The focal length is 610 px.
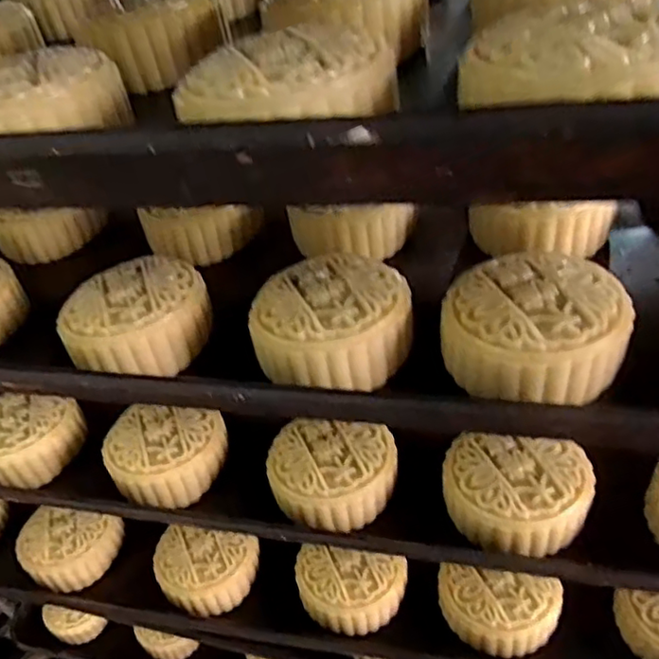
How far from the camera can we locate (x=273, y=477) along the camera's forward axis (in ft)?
1.00

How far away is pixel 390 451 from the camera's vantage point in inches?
12.06

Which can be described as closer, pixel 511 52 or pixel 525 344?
pixel 511 52

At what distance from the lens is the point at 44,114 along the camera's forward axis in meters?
0.20

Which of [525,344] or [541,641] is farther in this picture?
[541,641]

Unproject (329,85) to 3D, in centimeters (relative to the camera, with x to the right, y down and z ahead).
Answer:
(0.0, -6.6, 17.4)

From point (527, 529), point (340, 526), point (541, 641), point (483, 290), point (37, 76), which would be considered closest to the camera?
point (37, 76)

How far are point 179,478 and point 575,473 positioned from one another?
196 millimetres

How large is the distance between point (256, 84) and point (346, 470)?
0.612 feet

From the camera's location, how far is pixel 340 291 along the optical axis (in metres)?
0.25

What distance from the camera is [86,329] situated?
0.26m

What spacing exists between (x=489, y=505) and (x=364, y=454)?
0.07 meters

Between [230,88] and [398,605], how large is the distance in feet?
0.97

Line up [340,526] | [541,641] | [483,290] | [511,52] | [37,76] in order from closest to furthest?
[511,52], [37,76], [483,290], [340,526], [541,641]

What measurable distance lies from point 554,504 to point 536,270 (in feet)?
0.35

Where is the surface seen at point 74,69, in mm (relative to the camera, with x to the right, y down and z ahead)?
(-84, -85, 209)

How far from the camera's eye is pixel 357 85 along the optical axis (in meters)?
0.18

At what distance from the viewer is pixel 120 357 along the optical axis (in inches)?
10.02

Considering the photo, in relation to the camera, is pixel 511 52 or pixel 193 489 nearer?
pixel 511 52

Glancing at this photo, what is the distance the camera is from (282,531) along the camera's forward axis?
0.28 meters

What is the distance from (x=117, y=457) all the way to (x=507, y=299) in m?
0.22

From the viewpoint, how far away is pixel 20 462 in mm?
341

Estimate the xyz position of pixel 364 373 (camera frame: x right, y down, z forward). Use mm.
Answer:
(13, 18, 238)
